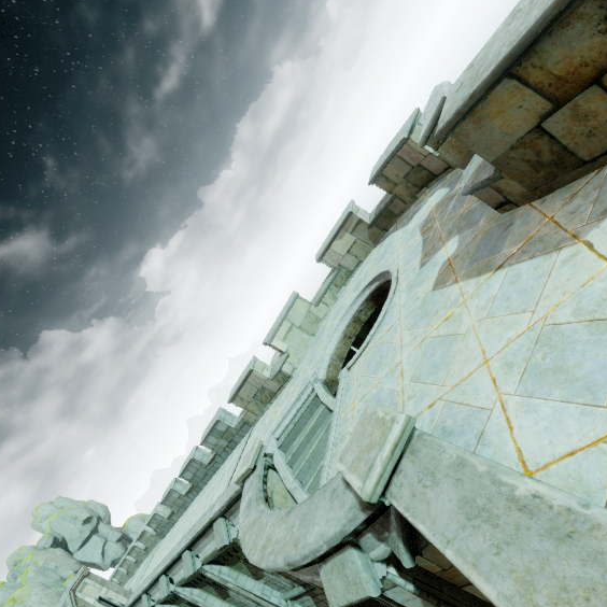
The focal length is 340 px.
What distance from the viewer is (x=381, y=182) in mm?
10184

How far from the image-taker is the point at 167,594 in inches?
559

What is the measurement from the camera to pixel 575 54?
2807 millimetres

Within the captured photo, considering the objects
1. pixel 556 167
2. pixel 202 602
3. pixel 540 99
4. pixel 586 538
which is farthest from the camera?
pixel 202 602

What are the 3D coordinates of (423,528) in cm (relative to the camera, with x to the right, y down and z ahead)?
(93, 175, 261)

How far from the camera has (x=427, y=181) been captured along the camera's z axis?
9315mm

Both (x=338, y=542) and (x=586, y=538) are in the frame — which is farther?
(x=338, y=542)

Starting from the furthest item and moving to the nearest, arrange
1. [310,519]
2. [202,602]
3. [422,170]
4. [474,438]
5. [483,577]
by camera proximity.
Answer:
[202,602] > [422,170] > [310,519] > [474,438] > [483,577]

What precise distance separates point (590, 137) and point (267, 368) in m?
11.0

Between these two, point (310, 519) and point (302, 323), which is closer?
point (310, 519)

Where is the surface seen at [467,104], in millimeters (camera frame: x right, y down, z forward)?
(1638, -1973, 3534)

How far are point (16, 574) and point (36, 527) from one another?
10285 millimetres

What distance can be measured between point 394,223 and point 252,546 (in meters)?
9.41

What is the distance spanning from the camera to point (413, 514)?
2785mm

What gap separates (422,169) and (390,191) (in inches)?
56.6

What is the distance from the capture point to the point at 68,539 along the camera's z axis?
4337cm

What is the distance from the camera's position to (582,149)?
3395 millimetres

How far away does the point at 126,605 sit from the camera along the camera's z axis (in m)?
18.4

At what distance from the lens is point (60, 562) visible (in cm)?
3562

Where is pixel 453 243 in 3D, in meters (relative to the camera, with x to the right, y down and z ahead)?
(2.48, -0.97, 5.75)

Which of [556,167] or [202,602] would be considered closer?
[556,167]

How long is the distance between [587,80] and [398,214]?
8.02 metres

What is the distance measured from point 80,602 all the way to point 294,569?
22478mm
